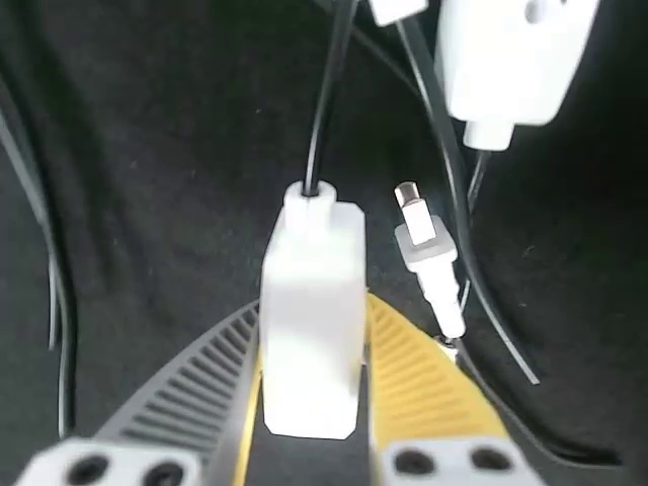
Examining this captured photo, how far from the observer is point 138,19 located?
0.372ft

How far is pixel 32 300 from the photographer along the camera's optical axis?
151 mm

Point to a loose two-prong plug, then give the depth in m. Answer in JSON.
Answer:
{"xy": [423, 247], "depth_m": 0.130}

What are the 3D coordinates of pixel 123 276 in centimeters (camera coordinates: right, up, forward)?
(-6.1, -1.2, 14.8)

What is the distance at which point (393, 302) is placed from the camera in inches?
6.18

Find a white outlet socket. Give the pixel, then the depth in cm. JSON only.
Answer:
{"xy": [517, 60], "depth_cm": 10.4}

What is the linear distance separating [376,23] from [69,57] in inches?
3.06

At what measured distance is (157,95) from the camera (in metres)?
0.122

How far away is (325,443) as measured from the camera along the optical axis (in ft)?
0.616

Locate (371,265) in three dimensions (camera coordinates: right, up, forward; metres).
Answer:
(0.019, -0.009, 0.150)

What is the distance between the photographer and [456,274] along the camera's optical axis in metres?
0.152

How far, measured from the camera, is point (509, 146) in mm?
133

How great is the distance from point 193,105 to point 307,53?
0.033 m

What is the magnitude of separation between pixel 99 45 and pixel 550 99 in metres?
0.111

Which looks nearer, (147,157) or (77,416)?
(147,157)

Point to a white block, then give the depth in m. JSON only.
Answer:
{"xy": [311, 303], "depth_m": 0.100}

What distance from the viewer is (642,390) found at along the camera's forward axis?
18.2cm

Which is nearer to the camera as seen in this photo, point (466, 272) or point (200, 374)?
point (200, 374)

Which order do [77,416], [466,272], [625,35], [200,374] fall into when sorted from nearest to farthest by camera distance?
[200,374] < [625,35] < [466,272] < [77,416]

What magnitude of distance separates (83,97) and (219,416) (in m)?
0.089
